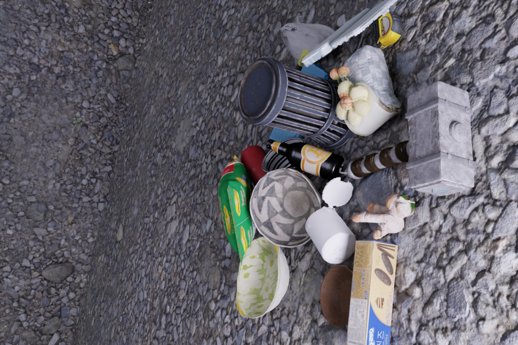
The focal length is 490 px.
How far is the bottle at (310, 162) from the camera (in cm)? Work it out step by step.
Edges: (267, 143), (341, 169)
Actual size: about 17.4 cm
Apparent size = sqrt((341 - 267)^2 + (169 - 143)^2) = 78 px
Distance = focal length * actual size / apparent size = 490 * 17.4 / 78 = 109.3 cm
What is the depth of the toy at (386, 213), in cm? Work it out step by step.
Edges: (354, 222), (412, 200)
Actual size: about 11.1 cm
Apparent size = sqrt((412 - 354)^2 + (222 - 200)^2) = 62 px
Distance = focal length * actual size / apparent size = 490 * 11.1 / 62 = 87.7 cm
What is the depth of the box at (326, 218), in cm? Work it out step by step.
Edges: (333, 178), (338, 264)
Actual size: about 17.4 cm
Apparent size = sqrt((338 - 333)^2 + (264 - 178)^2) = 86 px
Distance = focal length * actual size / apparent size = 490 * 17.4 / 86 = 99.1 cm
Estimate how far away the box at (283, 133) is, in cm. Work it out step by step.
Edges: (318, 66), (282, 141)
Actual size: about 21.1 cm
Apparent size = sqrt((318 - 282)^2 + (141 - 66)^2) = 83 px
Distance = focal length * actual size / apparent size = 490 * 21.1 / 83 = 124.6 cm
